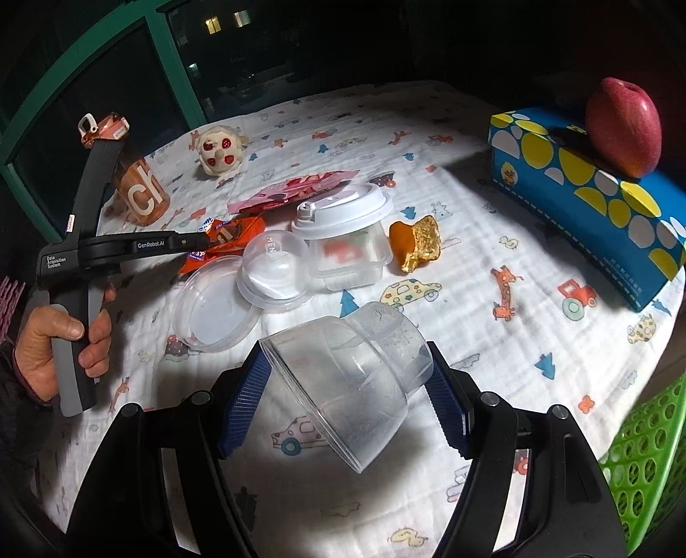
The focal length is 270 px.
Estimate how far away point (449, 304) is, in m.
0.178
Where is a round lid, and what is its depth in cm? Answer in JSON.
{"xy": [351, 208], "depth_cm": 19.5}
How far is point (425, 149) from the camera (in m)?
0.318
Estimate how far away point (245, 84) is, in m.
0.459
